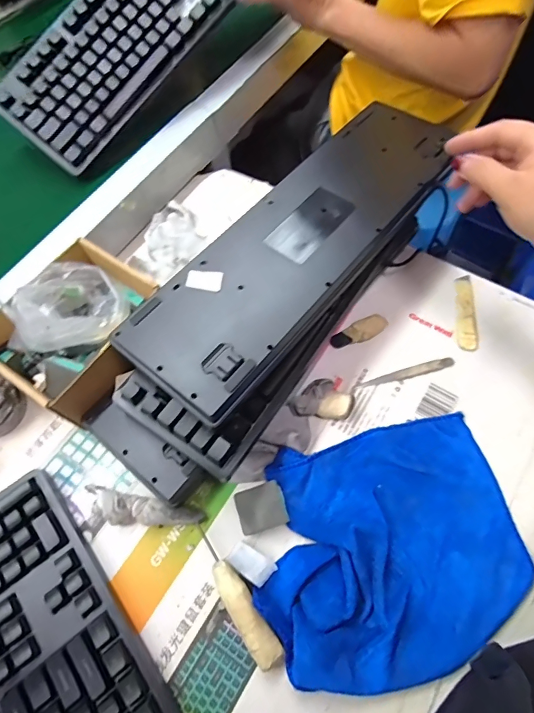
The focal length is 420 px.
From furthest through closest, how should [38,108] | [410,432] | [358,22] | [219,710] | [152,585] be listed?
[358,22]
[38,108]
[410,432]
[152,585]
[219,710]

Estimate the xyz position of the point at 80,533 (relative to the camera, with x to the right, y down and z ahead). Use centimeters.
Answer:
(-17.9, 17.0, 40.2)

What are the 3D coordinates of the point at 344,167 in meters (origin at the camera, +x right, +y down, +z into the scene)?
(0.087, -0.214, 0.472)

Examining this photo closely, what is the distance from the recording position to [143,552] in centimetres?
39.9

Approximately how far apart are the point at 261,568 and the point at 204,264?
0.952ft

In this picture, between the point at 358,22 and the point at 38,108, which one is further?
the point at 358,22

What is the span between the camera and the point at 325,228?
42.5cm

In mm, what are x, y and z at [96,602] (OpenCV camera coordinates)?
(-149, 214, 365)

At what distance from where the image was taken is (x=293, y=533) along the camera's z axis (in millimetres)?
400

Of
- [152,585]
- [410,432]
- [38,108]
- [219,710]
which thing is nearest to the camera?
[219,710]

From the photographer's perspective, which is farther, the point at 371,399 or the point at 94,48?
the point at 94,48

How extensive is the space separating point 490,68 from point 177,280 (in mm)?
458

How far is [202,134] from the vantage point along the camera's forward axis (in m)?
0.599

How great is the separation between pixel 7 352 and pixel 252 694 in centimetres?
40.1

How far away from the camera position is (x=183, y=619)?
377 millimetres

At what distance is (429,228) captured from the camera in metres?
0.529

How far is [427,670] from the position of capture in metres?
0.346

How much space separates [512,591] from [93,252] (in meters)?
0.522

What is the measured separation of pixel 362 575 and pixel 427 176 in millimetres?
401

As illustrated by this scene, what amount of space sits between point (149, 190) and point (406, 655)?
0.617m

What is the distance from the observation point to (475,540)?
1.272ft

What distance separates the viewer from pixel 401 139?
1.575 ft
